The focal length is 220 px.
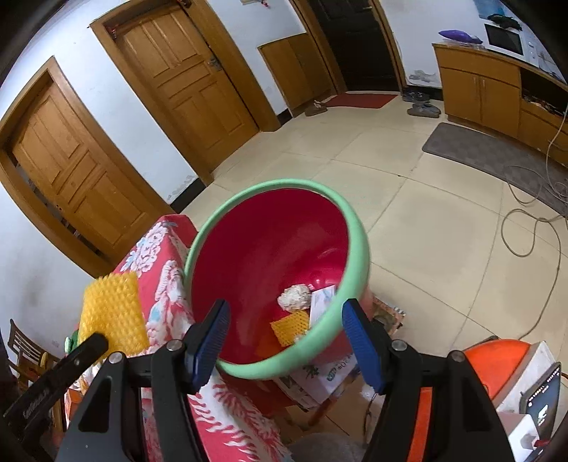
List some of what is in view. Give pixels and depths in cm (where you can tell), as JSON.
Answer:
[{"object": "white box", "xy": [322, 305]}, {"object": "crumpled white tissue", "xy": [294, 297], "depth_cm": 41.9}]

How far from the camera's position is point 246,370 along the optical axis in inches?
6.42

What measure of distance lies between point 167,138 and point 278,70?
1.27 meters

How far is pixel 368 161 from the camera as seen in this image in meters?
1.10

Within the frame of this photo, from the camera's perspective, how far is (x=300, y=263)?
16.86 inches

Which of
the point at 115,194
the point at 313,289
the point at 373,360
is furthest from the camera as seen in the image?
the point at 115,194

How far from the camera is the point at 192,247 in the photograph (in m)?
0.30

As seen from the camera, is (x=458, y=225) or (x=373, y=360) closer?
(x=373, y=360)

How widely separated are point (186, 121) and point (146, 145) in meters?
0.50

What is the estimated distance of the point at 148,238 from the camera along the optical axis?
0.38m

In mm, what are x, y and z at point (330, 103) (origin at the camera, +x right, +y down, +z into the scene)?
(489, -1539, 1947)

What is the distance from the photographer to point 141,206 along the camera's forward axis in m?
1.67

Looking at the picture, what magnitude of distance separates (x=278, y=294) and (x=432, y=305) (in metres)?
0.50

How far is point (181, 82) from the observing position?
1.40m

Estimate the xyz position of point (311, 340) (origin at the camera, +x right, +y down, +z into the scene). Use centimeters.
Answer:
(2.0, 7.0, 15.2)

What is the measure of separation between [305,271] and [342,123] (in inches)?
61.86

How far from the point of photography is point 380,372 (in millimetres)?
62

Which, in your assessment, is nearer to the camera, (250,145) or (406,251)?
(406,251)
